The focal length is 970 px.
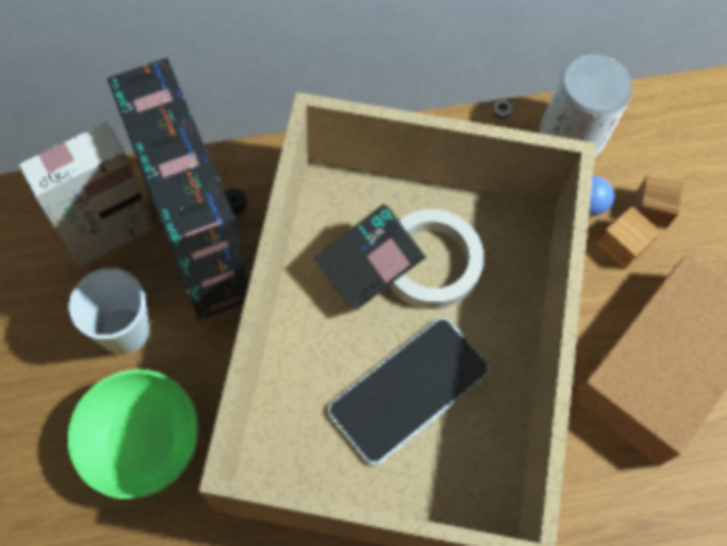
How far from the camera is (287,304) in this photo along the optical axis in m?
1.01

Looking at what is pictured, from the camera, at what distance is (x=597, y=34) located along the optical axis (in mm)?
1632

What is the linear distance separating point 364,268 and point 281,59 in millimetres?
652

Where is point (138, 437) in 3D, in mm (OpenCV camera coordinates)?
(-221, 161, 951)

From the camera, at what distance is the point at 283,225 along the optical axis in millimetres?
960

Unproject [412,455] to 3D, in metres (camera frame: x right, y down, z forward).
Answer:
(0.047, 0.178, 0.957)

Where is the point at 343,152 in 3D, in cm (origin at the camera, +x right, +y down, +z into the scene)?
(-2.1, -12.9, 104.1)

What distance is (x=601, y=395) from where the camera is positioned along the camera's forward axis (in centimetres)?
93.1

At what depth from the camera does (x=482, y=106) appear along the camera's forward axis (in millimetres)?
1109

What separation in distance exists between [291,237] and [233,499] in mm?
313

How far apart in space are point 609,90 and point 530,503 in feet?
1.38

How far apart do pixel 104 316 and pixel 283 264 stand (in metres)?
0.19

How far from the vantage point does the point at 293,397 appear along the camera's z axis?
0.97 meters

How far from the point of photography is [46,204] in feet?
2.89

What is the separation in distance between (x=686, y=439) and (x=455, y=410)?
0.710 ft

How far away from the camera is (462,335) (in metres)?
1.00

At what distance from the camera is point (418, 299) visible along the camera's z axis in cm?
99.5
